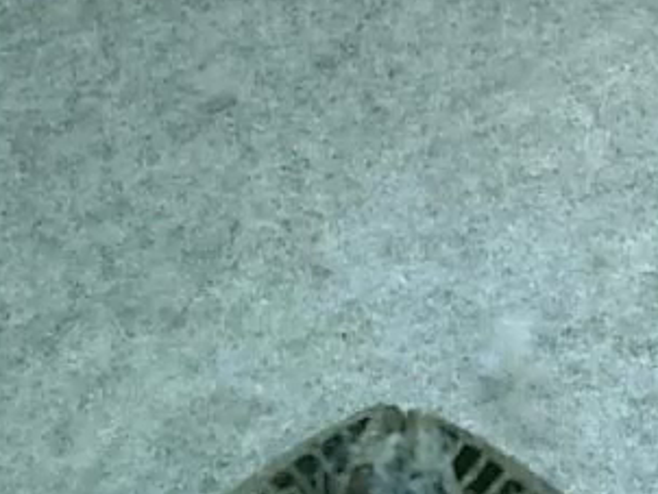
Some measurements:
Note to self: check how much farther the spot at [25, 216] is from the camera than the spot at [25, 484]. 3.3 cm
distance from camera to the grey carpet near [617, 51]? 24.0 cm
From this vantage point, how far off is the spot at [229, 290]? 22.5 cm
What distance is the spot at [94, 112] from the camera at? 25.6 cm
